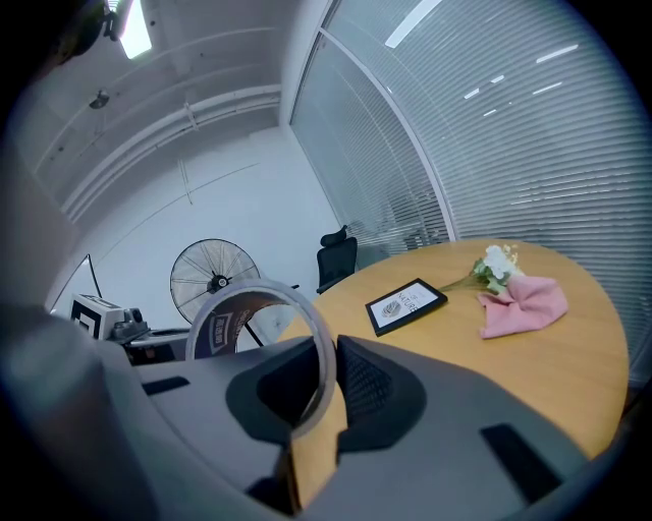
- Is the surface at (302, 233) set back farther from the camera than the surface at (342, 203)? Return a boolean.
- True
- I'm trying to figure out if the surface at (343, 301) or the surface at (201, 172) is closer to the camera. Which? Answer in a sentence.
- The surface at (343, 301) sits closer.
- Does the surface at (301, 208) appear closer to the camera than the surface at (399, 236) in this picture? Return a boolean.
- False
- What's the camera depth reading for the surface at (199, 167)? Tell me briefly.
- About 1.23m.
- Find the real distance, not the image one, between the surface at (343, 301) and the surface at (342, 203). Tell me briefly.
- Straight line: 1.02m.
